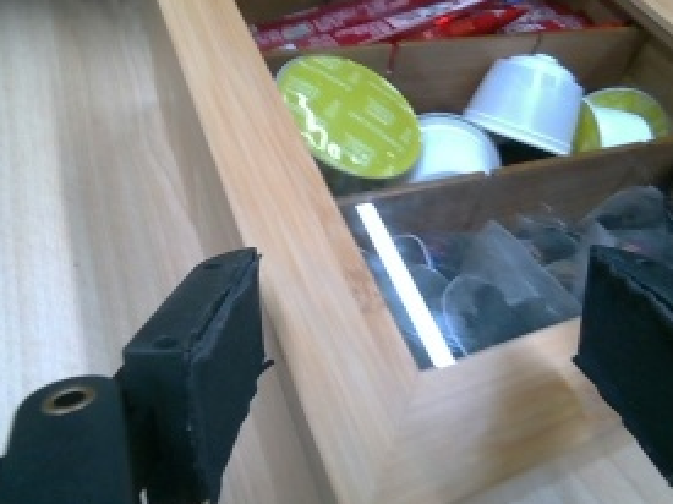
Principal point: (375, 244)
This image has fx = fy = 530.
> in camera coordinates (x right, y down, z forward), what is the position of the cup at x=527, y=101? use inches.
(2.3, -2.1, 7.9)
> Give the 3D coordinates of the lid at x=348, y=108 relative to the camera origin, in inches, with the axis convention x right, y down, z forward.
(-0.4, -1.8, 6.9)
